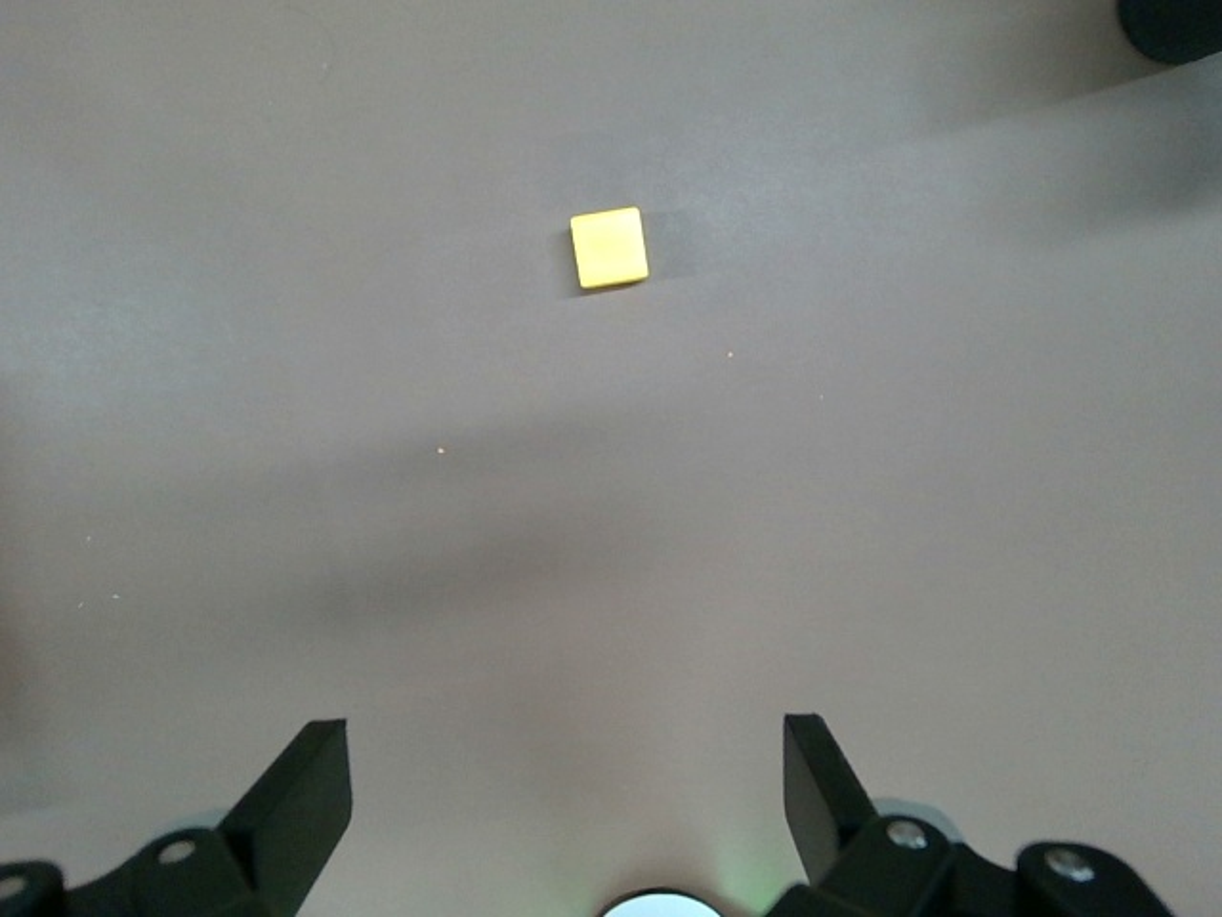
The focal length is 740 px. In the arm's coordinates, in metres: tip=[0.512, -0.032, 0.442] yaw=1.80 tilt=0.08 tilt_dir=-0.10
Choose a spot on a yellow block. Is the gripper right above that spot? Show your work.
Yellow block: pixel (608, 239)
Where the gripper would land: (611, 429)
Error right in the picture ≈ 0.001 m
Error up in the picture ≈ 0.144 m
Picture right, in the arm's axes = (cos(yaw), sin(yaw)) = (cos(1.80), sin(1.80)) = (-0.227, 0.974)
Picture up, in the arm's axes = (-sin(yaw), cos(yaw)) = (-0.974, -0.227)
Move = error right × picture right + error up × picture up = 0.001 × (-0.227, 0.974) + 0.144 × (-0.974, -0.227) = (-0.140, -0.032) m
Target = tip + move = (0.512, -0.032) + (-0.140, -0.032) = (0.372, -0.064) m
Distance to move = √((-0.140)² + (-0.032)²) = 0.144 m
Lined up (within 0.02 m)? 0.144 ≥ 0.02, so no
